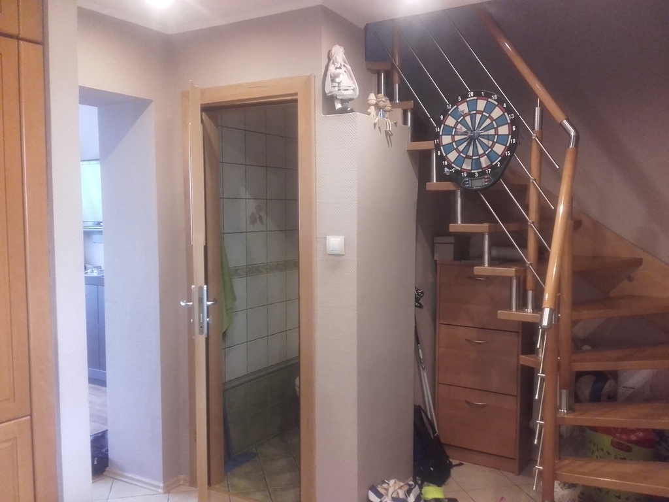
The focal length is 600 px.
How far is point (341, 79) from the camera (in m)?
2.624
